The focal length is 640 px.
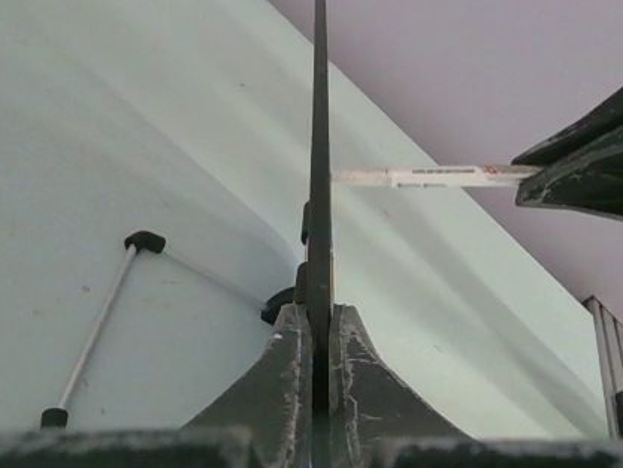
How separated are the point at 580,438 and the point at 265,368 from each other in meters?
0.605

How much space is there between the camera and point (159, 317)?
0.371 m

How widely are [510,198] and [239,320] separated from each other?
0.581 m

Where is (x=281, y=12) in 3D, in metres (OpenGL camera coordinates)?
(-0.040, 0.304, -0.885)

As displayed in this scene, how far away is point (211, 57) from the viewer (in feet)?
2.066

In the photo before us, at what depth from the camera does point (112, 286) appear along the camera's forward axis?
1.193ft

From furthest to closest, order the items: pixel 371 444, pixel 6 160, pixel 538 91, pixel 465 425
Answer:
pixel 538 91
pixel 465 425
pixel 6 160
pixel 371 444

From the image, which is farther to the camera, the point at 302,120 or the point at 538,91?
the point at 538,91

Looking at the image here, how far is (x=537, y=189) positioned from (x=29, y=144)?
0.295 m

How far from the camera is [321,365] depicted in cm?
10.9

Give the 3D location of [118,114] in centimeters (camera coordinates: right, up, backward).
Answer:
(-14.0, 8.7, -47.4)

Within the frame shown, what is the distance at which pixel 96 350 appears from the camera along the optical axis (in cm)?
32.9

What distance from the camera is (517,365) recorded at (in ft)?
2.060

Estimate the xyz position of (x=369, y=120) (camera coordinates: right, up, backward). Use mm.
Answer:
(74, 143, -809)

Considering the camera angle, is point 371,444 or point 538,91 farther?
point 538,91

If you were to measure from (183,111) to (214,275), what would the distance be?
17.4 centimetres

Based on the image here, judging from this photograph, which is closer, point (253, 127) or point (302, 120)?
point (253, 127)

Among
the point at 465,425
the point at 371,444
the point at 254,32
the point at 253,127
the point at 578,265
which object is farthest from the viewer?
the point at 578,265

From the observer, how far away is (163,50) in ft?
1.899

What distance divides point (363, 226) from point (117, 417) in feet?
1.131

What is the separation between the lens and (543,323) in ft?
2.437

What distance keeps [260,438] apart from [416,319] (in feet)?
1.619

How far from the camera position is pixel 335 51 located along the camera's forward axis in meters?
0.884
